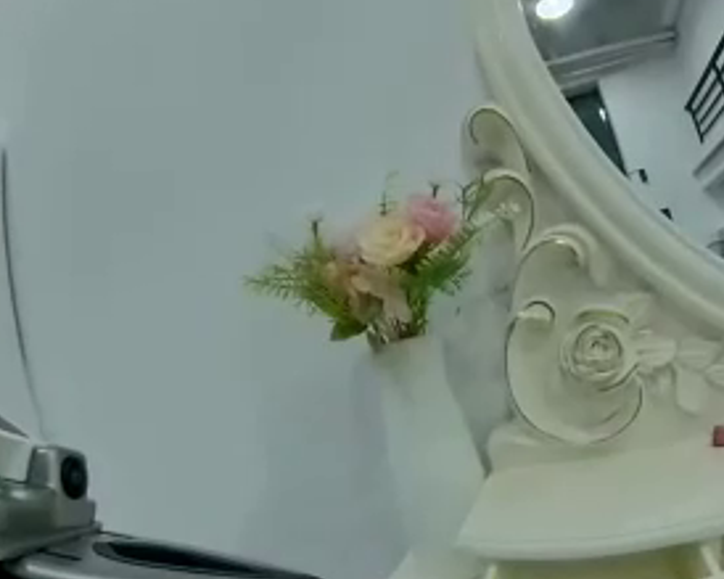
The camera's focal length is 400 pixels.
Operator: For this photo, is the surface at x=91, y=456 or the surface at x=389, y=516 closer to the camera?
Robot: the surface at x=389, y=516
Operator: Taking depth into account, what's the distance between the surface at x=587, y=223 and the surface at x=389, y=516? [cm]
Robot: 37.7 centimeters
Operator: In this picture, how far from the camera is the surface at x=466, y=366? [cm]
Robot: 38.4 centimeters
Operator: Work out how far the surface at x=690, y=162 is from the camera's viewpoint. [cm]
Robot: 377.7 centimeters
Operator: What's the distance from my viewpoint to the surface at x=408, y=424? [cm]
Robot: 33.6 centimeters
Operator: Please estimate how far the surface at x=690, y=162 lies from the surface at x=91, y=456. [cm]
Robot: 565.3 centimeters
